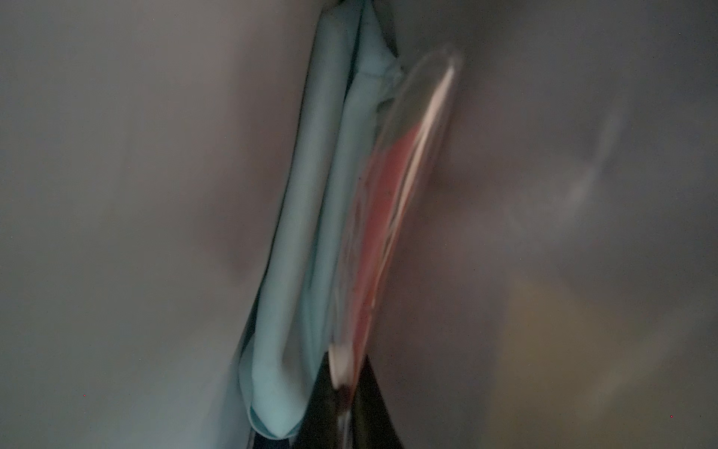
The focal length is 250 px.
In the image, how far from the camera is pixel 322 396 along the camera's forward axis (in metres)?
0.070

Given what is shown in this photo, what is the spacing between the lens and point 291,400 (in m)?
0.121

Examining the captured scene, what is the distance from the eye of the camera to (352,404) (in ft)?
0.230

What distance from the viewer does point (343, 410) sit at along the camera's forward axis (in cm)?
7.2

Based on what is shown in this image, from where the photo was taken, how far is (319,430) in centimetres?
6.0

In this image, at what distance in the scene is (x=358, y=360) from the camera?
81 mm

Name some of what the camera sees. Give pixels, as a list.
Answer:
- red-orange insert [393,175]

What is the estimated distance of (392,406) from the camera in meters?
0.138

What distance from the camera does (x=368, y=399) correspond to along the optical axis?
0.068 metres
